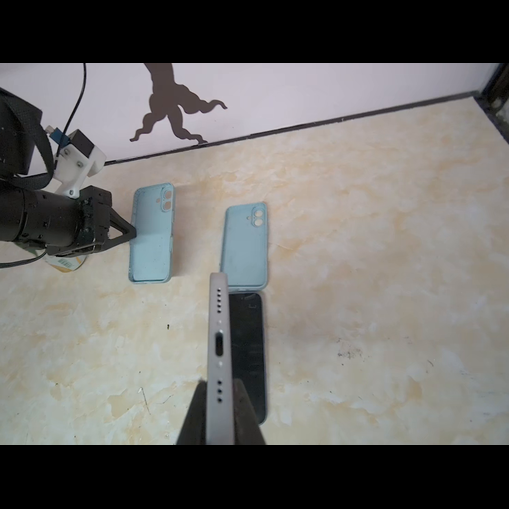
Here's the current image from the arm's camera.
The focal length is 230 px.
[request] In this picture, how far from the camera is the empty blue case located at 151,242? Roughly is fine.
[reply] It's 0.36 meters away.
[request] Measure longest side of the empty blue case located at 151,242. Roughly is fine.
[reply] Looks like 0.15 meters.
